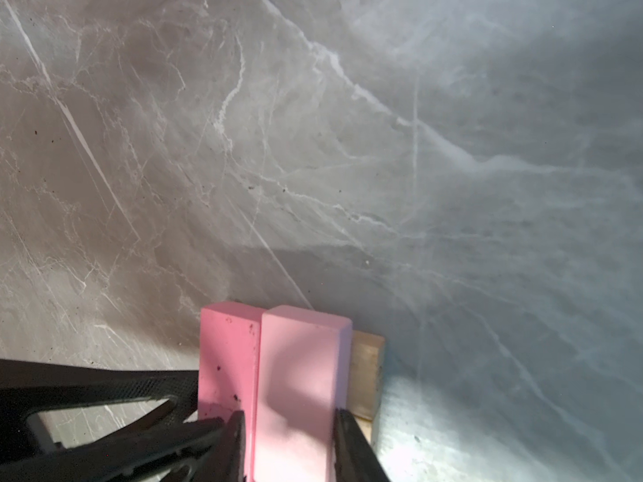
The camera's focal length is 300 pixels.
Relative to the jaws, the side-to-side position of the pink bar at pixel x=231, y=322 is 2.1 cm to the left.
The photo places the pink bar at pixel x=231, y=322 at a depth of 11.2 cm.
